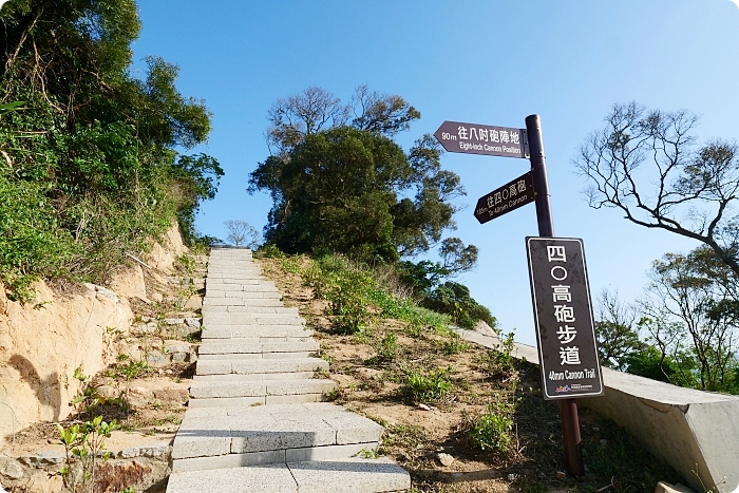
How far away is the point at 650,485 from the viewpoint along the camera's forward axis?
2.78m

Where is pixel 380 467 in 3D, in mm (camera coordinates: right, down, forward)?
(77, 1542, 2941)

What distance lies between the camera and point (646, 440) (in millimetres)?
3072

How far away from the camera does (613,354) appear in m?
12.1

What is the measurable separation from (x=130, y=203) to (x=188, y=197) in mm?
4674

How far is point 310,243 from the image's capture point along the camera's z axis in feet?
46.9

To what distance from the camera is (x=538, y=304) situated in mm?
2975

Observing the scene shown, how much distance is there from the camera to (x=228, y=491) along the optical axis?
2.54 metres

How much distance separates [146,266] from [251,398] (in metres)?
4.08

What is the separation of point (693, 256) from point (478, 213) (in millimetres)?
15832

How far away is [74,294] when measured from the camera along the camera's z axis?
14.1 ft

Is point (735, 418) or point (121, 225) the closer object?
point (735, 418)

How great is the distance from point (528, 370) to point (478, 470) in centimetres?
193

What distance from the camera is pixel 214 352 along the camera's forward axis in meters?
5.14

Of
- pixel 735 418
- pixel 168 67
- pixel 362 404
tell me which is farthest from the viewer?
pixel 168 67

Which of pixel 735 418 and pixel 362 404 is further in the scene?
pixel 362 404

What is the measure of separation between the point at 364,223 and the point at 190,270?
5.89 metres

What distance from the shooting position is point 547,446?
3.24 m

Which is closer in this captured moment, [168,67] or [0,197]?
[0,197]

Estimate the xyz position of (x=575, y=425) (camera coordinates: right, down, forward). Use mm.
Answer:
(1459, 1269, 2975)

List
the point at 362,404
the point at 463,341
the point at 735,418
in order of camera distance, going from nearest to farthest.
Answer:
the point at 735,418 < the point at 362,404 < the point at 463,341

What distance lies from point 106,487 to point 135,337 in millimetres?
2724

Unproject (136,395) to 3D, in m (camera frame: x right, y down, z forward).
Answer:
(-2.19, 1.40, 3.96)
